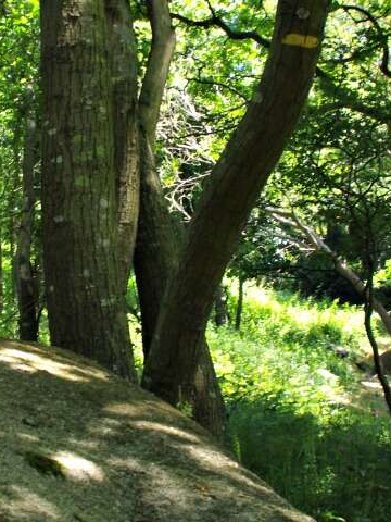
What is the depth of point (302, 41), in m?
3.818
